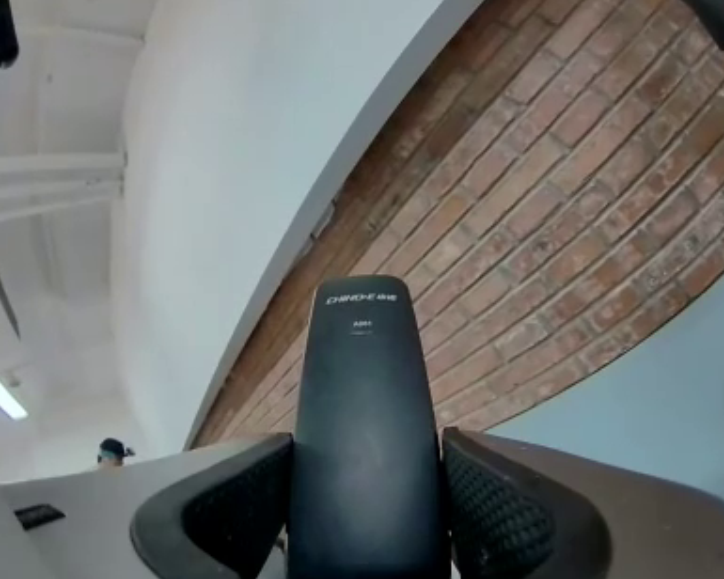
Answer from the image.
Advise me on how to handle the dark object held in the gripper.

Keep a firm but gentle grip on both of its sides so it doesn't slip or get scratched.

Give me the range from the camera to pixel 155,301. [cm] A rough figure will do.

136 centimetres

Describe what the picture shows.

A gripper holds a long black object with light lettering near its top, in a white room with a section of exposed brick wall and a person's head in a dark cap at the lower left.

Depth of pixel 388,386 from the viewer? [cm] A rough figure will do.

10 centimetres

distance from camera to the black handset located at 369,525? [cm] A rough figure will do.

7 centimetres

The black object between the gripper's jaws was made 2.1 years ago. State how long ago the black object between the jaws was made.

It was made 2.1 years ago.

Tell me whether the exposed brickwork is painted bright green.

No, it's reddish-brown.

